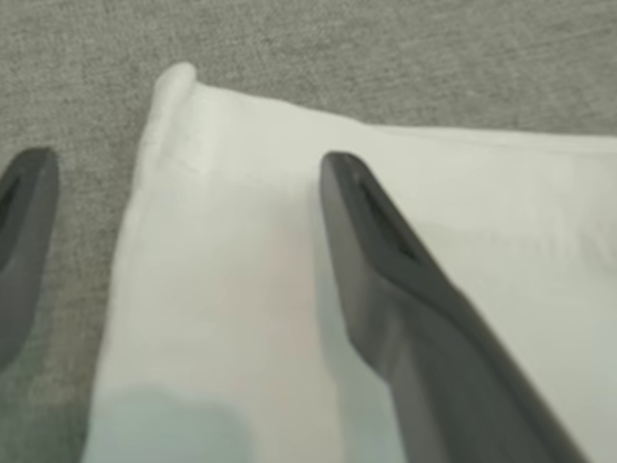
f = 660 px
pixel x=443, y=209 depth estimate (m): 0.12
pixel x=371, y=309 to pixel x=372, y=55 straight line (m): 0.06
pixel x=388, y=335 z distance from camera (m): 0.08
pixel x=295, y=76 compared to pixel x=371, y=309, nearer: pixel x=371, y=309
